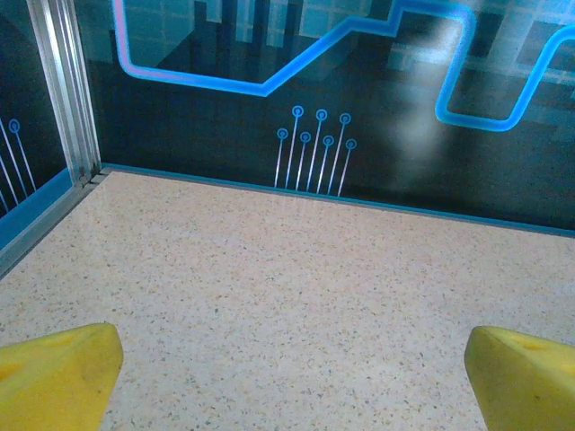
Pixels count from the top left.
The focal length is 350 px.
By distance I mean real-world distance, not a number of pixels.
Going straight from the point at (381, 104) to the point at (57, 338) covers 522 millimeters.
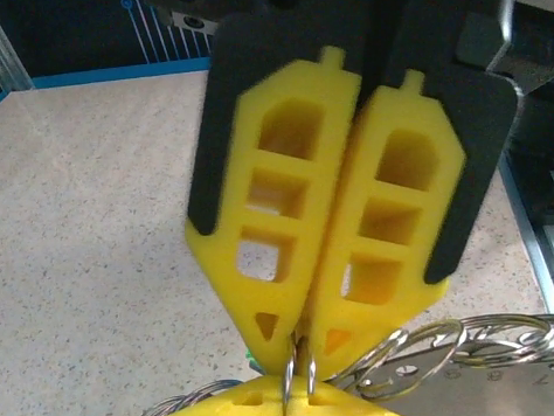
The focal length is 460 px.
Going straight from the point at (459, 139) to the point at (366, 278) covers 32 millimeters.
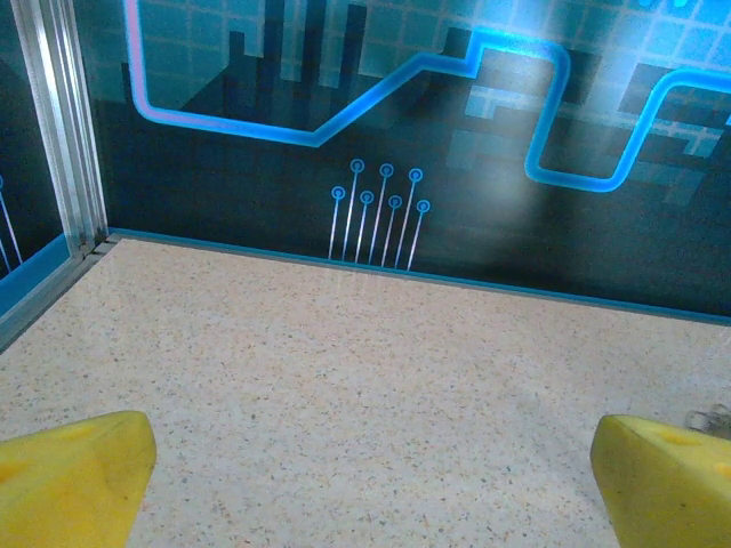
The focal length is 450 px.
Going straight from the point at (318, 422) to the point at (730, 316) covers 652 millimeters.
